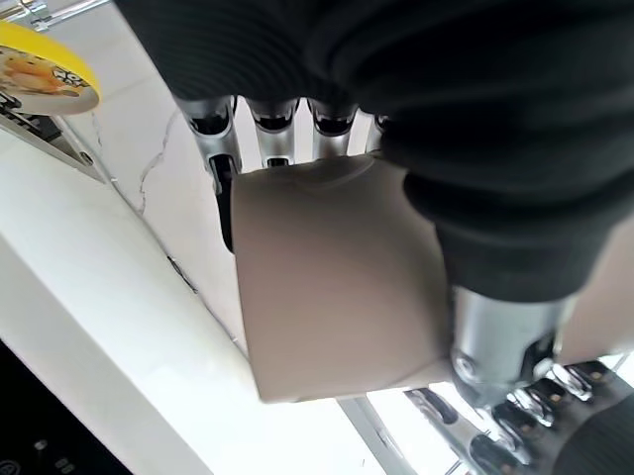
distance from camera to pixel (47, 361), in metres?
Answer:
0.170
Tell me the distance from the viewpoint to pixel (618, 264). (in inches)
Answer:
3.5
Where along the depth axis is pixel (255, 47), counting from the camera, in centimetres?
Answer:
6.3
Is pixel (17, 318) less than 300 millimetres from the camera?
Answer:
yes
